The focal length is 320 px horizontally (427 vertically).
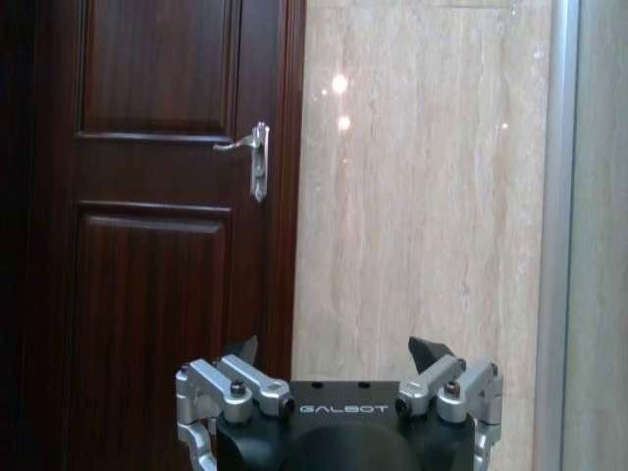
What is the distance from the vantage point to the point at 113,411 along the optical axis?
82.7 cm

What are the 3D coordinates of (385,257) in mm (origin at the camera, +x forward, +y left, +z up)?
(661, -144, -23)

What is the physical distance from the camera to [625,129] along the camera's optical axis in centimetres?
61.3

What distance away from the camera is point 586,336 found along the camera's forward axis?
59.8 cm

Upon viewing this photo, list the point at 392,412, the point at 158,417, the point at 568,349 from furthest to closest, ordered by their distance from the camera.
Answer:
1. the point at 158,417
2. the point at 568,349
3. the point at 392,412

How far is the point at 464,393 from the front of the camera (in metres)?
0.133

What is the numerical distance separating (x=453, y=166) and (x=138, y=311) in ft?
2.664

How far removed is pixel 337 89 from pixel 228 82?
304 millimetres

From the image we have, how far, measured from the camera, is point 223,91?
0.801m

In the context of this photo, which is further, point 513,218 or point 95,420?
point 95,420

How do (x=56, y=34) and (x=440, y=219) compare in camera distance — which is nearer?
(x=440, y=219)

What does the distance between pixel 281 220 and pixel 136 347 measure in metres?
0.489

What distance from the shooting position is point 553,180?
61.2 centimetres

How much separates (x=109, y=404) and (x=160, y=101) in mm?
618

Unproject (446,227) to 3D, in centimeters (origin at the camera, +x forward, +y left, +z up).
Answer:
(64.9, -27.1, 2.5)

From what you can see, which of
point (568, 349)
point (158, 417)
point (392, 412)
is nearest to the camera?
point (392, 412)

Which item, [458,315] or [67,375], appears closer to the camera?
[458,315]

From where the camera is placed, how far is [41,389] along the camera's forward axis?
0.840 metres

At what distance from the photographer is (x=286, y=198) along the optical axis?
2.184 ft

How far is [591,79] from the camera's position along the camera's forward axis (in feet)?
1.928

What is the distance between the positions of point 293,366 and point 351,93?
458 mm

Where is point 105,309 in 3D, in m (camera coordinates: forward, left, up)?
(0.826, 0.560, -0.132)

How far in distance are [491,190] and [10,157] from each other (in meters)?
1.137
